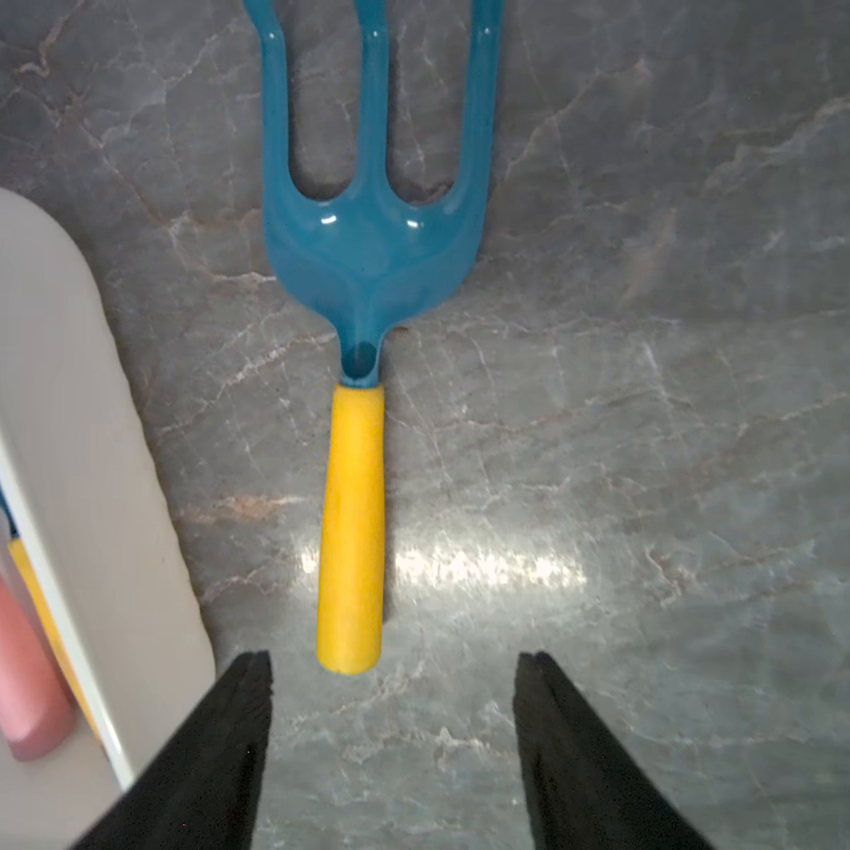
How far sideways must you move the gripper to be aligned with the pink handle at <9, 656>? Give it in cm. left 16.2
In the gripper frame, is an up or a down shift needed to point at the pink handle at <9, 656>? down
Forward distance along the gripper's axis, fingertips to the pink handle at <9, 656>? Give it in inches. 2.9
